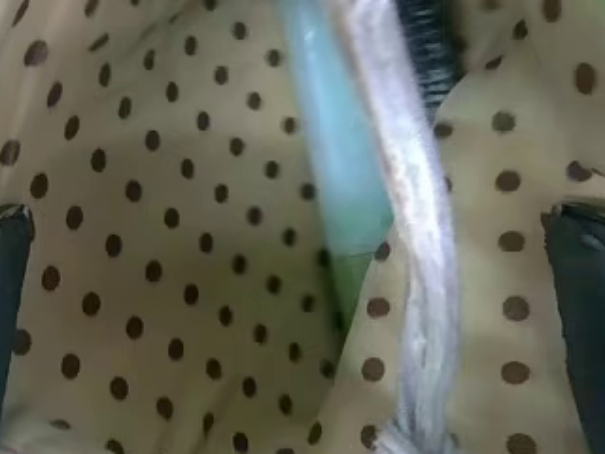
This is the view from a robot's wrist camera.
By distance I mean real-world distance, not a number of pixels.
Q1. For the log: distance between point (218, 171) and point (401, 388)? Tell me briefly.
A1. From point (218, 171) to point (401, 388) it is 5.8 centimeters.

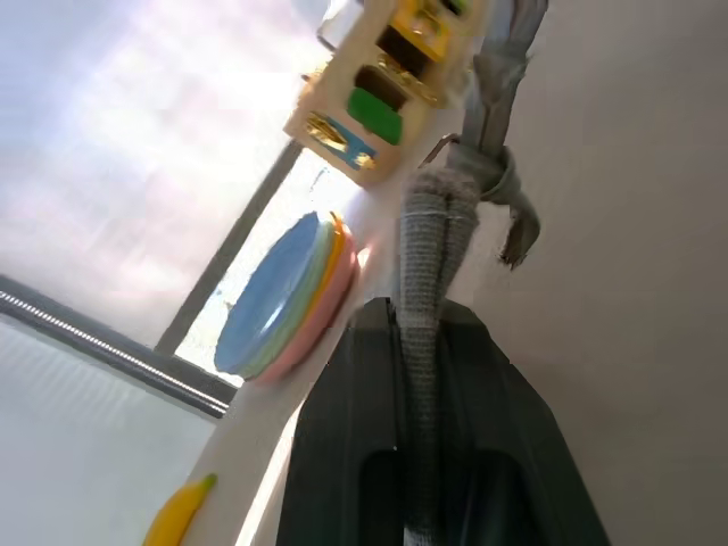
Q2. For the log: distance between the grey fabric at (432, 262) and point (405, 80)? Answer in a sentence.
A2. From the grey fabric at (432, 262) to point (405, 80) it is 51.4 centimeters.

